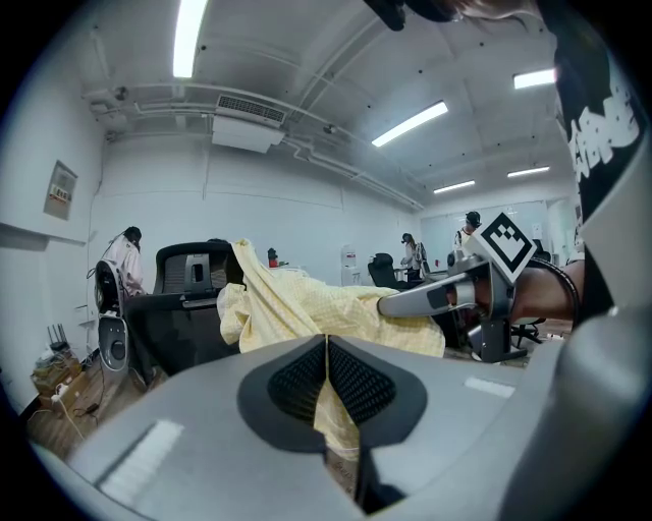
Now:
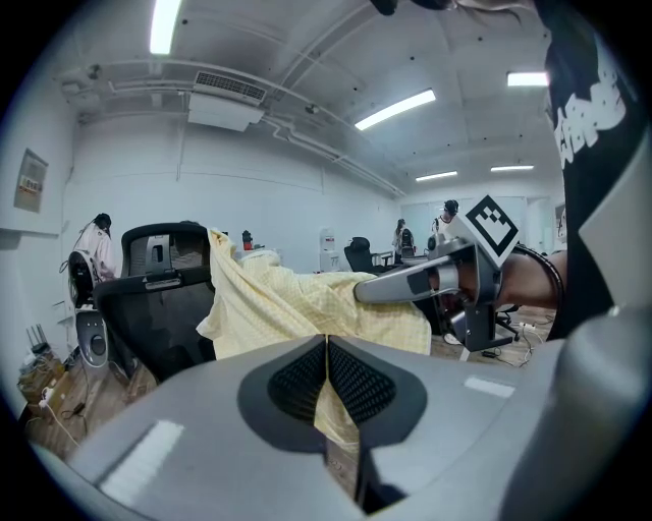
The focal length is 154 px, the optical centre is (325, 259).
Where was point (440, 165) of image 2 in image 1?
[457, 175]
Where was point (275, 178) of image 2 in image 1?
[297, 197]
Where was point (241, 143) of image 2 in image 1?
[264, 164]
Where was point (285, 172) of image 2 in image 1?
[306, 191]
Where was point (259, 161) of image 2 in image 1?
[281, 181]
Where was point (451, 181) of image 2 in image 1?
[469, 191]
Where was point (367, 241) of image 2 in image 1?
[390, 257]
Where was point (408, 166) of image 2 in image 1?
[425, 179]
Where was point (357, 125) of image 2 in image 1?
[373, 142]
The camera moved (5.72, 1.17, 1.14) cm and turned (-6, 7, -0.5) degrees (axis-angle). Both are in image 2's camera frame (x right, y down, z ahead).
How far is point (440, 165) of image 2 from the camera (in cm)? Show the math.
Same point in image 1: (457, 175)
Lens distortion: too large to triangulate
Depth by eye ~ 383.4 cm
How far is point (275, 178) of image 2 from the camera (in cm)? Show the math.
Same point in image 1: (297, 197)
Lens distortion: too large to triangulate
Depth by eye ~ 244.4 cm
